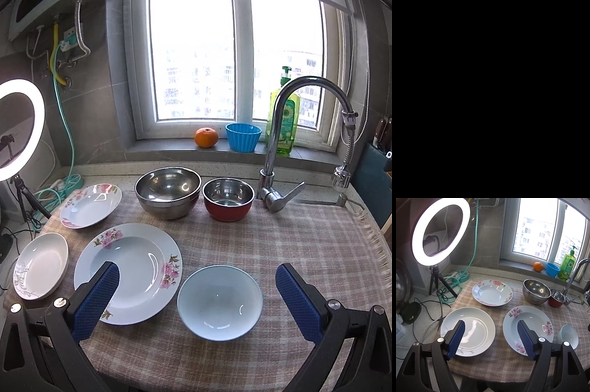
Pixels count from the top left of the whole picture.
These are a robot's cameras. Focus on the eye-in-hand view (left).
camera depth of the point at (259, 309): 20 cm
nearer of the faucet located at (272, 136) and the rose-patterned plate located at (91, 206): the faucet
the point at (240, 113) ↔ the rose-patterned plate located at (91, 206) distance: 56 cm
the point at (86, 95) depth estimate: 48 cm
